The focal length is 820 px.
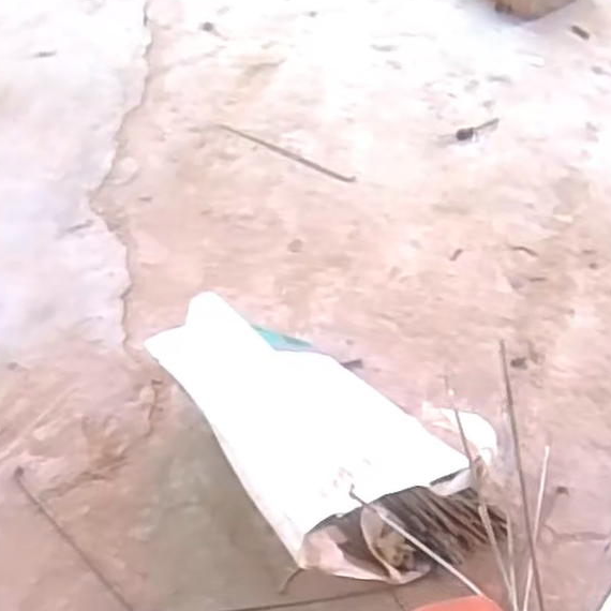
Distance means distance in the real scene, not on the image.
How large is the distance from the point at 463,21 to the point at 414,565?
2.472 feet

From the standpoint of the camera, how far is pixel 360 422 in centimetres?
71.3

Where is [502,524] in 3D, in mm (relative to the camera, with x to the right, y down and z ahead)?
(197, 219, 786)

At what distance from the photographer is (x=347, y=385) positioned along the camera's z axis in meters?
0.777

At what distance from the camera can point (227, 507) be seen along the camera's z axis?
32.56 inches

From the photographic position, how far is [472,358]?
0.879 m

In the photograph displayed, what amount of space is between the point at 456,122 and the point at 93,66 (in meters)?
0.494

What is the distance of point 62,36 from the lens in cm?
122.2

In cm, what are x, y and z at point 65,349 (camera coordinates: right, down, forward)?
(-26.8, 5.4, 94.9)

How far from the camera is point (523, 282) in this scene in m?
0.925

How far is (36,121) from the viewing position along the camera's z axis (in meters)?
1.129

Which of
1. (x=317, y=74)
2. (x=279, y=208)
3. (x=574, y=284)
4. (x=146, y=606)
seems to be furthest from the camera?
(x=317, y=74)

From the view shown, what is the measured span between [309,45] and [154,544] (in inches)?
27.35

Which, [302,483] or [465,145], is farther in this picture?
[465,145]

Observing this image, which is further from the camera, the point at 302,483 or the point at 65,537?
the point at 65,537

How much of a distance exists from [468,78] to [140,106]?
42.9 centimetres

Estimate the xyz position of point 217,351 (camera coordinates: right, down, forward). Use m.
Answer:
(-0.081, 0.045, 0.774)

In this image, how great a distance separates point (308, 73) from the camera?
1.133 m

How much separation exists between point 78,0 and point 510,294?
2.507 feet

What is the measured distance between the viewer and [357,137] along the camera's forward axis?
1.064m

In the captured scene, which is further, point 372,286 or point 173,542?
point 372,286

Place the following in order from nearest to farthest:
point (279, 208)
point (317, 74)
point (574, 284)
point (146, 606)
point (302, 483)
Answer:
1. point (302, 483)
2. point (146, 606)
3. point (574, 284)
4. point (279, 208)
5. point (317, 74)

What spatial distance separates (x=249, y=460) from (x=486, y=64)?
681 mm
